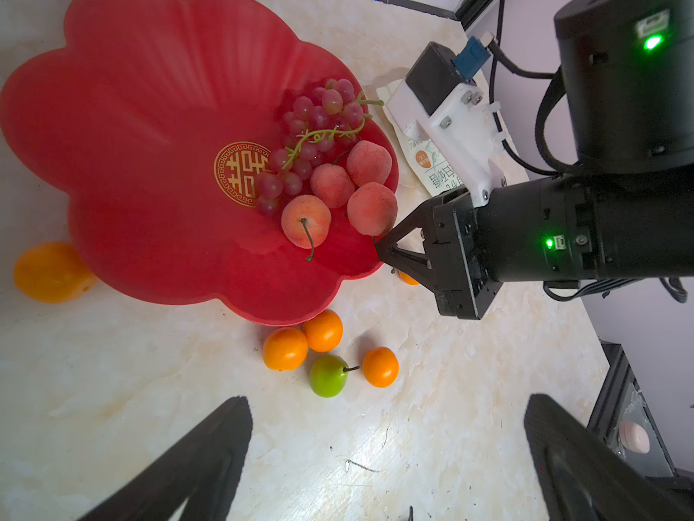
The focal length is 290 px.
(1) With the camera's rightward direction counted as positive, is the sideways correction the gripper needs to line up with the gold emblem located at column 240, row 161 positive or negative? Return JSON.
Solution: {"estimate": "negative"}
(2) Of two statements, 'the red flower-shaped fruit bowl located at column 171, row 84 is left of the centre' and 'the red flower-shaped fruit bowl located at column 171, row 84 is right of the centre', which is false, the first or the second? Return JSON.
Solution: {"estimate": "the second"}
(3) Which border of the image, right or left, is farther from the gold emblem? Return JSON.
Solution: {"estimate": "right"}
